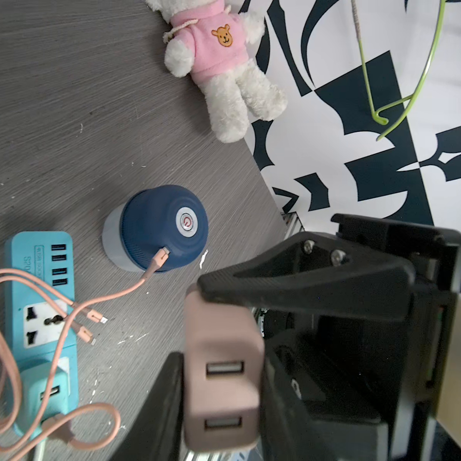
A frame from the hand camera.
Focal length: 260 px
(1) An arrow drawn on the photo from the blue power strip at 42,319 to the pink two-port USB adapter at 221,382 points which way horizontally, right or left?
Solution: right
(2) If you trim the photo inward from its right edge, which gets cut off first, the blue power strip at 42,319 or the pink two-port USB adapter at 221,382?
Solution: the pink two-port USB adapter
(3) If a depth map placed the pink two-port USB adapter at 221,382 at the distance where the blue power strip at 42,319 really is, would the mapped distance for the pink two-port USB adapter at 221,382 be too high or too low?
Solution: too high
